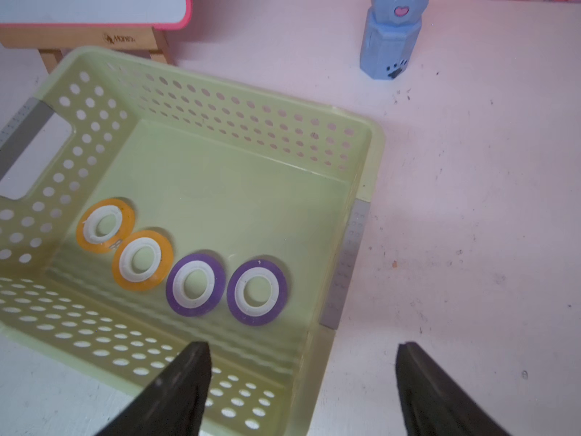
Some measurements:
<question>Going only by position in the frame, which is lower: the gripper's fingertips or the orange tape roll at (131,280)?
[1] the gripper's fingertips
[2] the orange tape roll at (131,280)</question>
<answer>[1]</answer>
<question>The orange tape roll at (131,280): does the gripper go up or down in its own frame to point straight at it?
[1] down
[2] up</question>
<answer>[1]</answer>
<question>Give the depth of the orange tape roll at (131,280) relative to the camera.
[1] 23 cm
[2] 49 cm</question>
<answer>[1]</answer>
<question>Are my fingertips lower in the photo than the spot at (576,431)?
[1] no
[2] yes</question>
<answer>[1]</answer>
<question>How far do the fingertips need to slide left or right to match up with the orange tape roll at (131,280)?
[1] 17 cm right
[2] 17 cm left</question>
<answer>[2]</answer>
